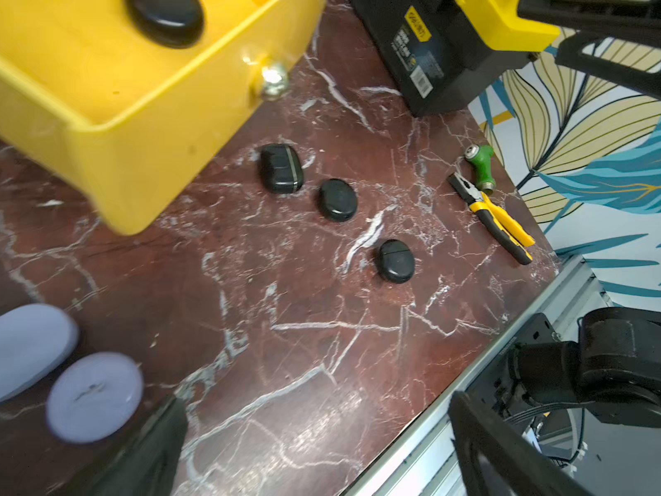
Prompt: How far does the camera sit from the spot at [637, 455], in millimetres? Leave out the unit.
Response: 409

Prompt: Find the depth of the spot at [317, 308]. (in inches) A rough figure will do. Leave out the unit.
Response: 11

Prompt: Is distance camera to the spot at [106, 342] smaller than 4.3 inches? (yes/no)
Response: no

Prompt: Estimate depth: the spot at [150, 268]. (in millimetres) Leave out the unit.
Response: 224

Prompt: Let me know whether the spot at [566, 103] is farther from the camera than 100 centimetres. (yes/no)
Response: no

